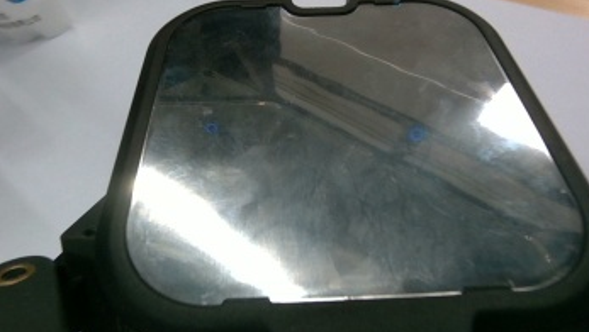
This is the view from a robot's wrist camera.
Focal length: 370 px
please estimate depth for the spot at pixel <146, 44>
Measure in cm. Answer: 27.5 cm, roughly.
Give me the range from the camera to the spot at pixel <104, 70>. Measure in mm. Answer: It's roughly 263 mm from the lens.
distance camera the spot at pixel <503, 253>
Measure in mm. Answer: Its depth is about 67 mm.
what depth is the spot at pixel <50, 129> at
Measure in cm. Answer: That's 23.5 cm.
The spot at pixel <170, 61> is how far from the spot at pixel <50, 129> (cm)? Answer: I get 18.4 cm.
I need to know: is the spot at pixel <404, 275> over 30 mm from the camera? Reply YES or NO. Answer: YES
